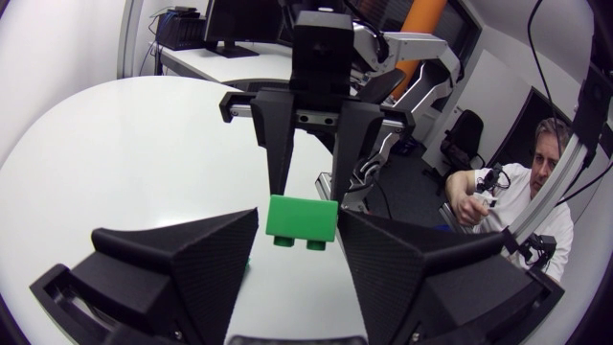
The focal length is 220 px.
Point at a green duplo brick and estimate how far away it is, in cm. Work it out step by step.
Pixel: (301, 217)
Edges: (267, 219), (336, 227)
Span in pixels = √((336 - 267)² + (227 - 219)²) = 69 px
True span ≈ 3.2 cm
Depth = focal length × true span / span in pixels = 220 × 3.2 / 69 = 10.2 cm
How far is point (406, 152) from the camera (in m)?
2.587
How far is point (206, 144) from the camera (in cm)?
49.3
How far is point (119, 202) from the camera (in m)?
0.282
